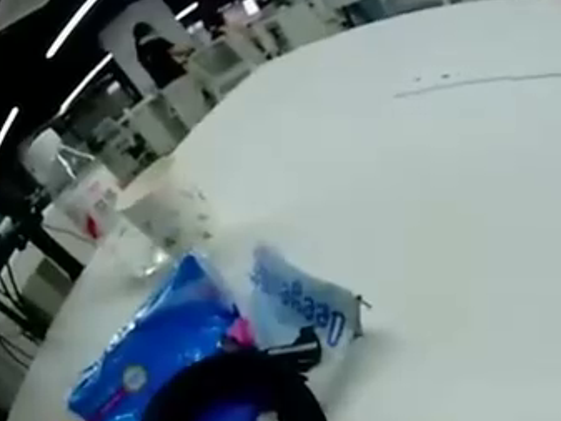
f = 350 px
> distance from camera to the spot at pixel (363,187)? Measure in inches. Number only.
10.3
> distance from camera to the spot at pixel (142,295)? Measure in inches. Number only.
12.3
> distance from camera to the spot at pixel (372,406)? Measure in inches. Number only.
5.2
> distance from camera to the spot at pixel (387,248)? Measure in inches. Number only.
7.9
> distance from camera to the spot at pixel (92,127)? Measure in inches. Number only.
174.3
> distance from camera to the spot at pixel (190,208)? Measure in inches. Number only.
10.7
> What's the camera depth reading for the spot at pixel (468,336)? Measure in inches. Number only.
5.3
